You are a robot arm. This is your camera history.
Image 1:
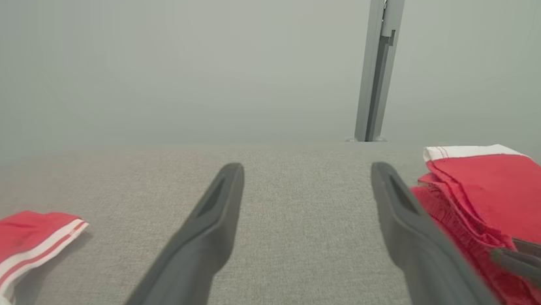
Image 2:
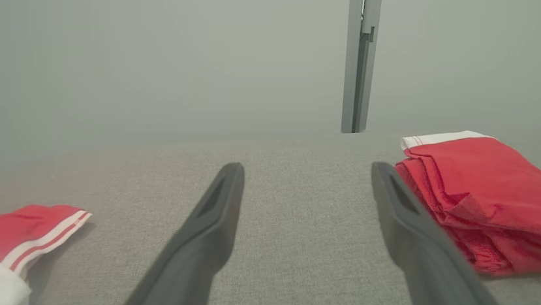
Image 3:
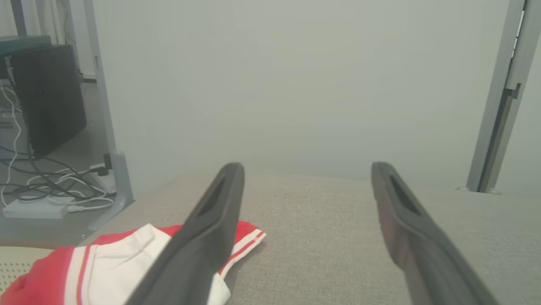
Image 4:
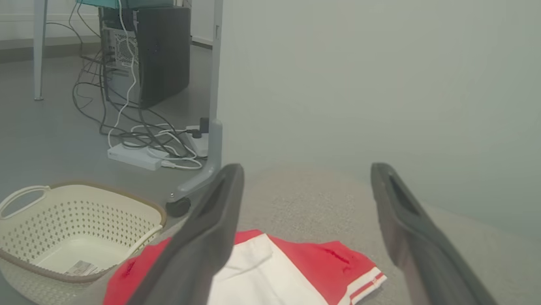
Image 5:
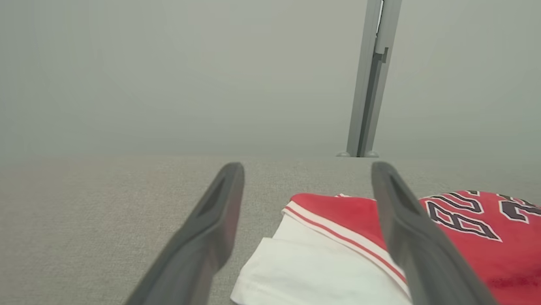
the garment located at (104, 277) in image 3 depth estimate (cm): 27.9
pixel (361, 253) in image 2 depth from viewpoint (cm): 26.2
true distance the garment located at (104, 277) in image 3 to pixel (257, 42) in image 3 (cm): 61.2
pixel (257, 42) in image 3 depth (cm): 76.1
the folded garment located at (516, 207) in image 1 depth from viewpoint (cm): 22.6
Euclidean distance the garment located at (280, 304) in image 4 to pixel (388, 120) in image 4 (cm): 57.8
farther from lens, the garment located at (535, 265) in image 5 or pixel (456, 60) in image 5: pixel (456, 60) in image 5
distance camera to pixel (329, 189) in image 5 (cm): 38.7
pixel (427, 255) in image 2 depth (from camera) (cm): 6.5
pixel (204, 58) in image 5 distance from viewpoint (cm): 70.3
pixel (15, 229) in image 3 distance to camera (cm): 107.8
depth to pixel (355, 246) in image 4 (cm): 33.6
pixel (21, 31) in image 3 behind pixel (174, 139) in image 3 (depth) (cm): 85.2
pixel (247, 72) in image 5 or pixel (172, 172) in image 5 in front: pixel (172, 172) in image 5
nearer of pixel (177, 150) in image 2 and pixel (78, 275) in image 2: pixel (78, 275) in image 2
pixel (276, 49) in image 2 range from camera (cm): 72.4
